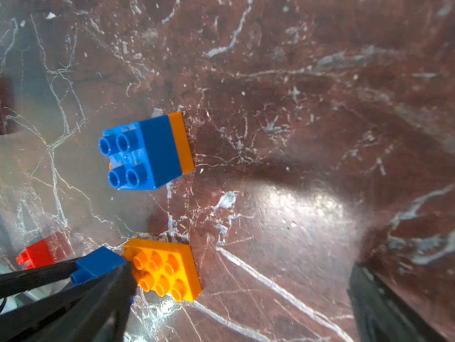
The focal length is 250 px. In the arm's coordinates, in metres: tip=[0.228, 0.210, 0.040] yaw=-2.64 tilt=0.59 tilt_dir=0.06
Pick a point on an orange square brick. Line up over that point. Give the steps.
Orange square brick: pixel (163, 262)
Going straight down, the gripper lands at: (275, 232)
Gap right in the image ≈ -0.073 m
Gap up in the image ≈ -0.039 m
Image right, in the arm's axes = (cos(yaw), sin(yaw)) = (cos(-2.64), sin(-2.64)) = (-0.877, -0.481)
Image up, in the arm's axes = (-sin(yaw), cos(yaw)) = (0.481, -0.877)
Move = gap right × image right + gap up × image up = -0.073 × (-0.877, -0.481) + (-0.039) × (0.481, -0.877) = (0.045, 0.069) m
Target = tip + move = (0.228, 0.210) + (0.045, 0.069) = (0.273, 0.279) m
Length of the move = √(0.045² + 0.069²) = 0.082 m
Lined up already (within 0.02 m)? 0.082 ≥ 0.02, so no
